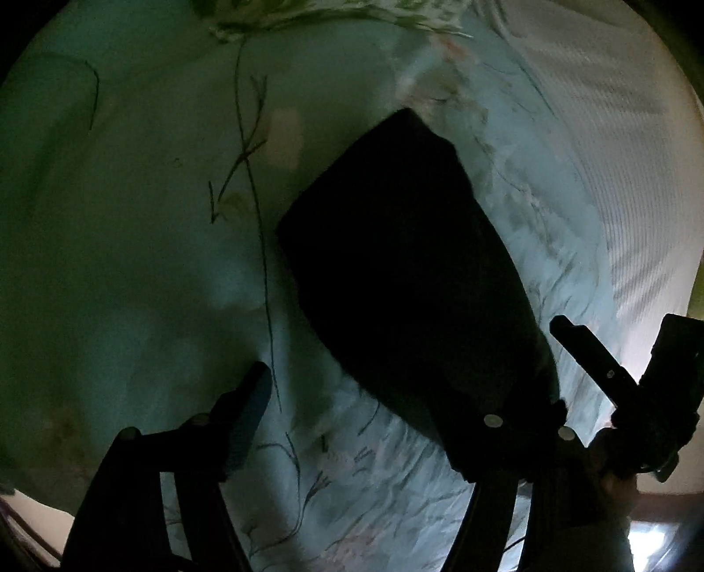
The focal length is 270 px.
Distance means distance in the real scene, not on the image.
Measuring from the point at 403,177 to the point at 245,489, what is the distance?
21.4cm

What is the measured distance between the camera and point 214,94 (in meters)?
0.107

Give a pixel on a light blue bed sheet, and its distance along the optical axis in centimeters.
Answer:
(132, 220), 9.3 centimeters

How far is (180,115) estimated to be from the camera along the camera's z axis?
0.324ft

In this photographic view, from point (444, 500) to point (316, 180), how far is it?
1.002ft

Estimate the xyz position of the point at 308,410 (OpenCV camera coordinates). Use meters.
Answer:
(-0.022, 0.065, 0.139)

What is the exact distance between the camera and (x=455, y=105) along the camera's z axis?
214mm

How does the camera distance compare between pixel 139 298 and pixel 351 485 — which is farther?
pixel 351 485

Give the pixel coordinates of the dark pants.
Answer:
[396, 264]

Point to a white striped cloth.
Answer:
(616,154)

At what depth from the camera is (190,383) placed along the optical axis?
10.8cm

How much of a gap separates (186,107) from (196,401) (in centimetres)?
15.2

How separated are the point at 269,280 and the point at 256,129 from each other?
8.4cm

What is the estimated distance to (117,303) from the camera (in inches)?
3.56

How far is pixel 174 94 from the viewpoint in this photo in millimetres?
94

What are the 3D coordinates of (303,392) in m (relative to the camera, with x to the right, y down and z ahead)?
(-0.024, 0.053, 0.138)

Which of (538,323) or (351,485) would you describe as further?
(538,323)

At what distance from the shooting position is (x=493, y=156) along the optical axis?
9.42 inches

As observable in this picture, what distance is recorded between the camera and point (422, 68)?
7.61 inches

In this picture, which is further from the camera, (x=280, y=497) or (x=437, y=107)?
(x=437, y=107)
